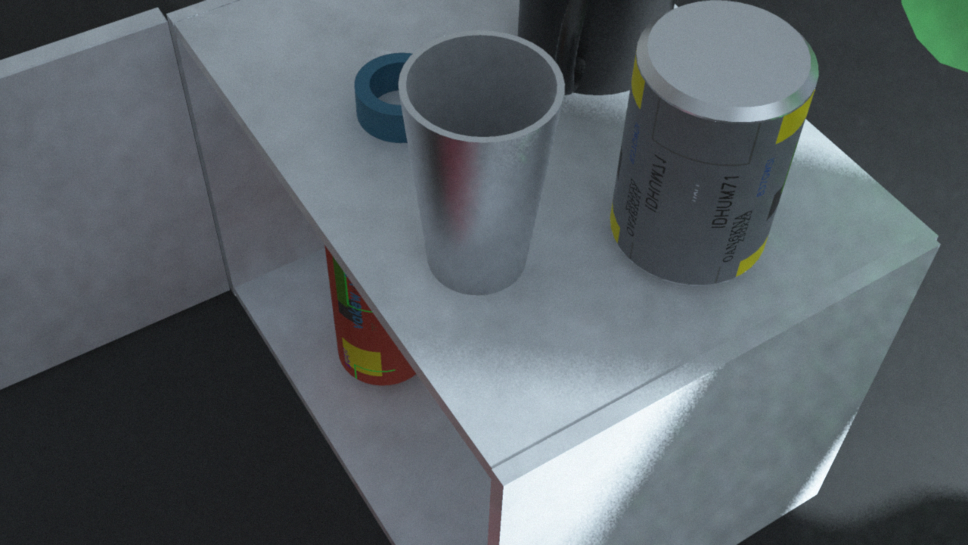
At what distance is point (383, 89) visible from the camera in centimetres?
61.5

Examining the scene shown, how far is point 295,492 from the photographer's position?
0.741m

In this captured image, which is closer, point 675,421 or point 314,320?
point 675,421

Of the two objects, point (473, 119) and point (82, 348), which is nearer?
point (473, 119)

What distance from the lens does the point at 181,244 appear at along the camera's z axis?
0.780m

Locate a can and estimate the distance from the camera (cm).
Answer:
(708,139), 46.6 cm

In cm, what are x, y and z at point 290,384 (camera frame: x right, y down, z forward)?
(-13.1, 7.6, 79.2)

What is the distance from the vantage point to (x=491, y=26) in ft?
2.149

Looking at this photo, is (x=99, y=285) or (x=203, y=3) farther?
(x=99, y=285)

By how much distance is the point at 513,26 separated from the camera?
65.5 cm

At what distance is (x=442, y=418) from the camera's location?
0.767m

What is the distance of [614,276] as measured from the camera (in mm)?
543

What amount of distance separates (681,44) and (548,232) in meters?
0.120

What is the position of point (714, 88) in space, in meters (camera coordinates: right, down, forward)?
(0.090, -0.072, 0.462)

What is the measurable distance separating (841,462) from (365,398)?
12.31 inches

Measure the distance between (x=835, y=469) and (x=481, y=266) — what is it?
359 millimetres

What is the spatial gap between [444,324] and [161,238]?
313mm

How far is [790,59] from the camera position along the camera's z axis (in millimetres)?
475

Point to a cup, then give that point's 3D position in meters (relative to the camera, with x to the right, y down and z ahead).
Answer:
(479,174), at (-0.002, -0.038, 0.462)
